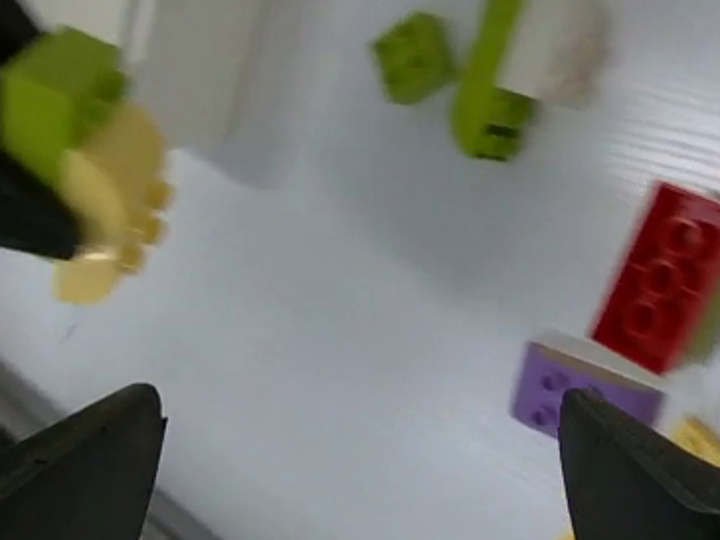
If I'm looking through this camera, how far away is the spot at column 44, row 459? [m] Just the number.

0.102

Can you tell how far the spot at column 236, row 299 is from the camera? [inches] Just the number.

18.9

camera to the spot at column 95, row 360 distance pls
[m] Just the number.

0.584

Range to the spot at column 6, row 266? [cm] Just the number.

66.5

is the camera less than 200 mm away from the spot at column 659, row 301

No

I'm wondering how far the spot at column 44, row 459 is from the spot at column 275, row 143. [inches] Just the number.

14.2

